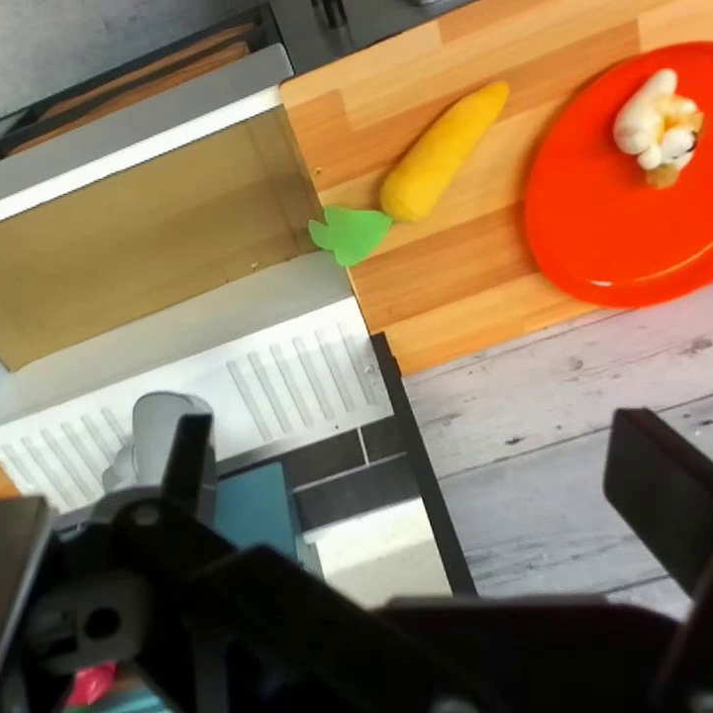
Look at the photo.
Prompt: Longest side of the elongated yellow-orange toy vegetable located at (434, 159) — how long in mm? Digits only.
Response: 100

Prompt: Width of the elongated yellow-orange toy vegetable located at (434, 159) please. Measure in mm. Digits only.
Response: 32

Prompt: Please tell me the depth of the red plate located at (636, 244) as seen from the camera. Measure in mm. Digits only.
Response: 530

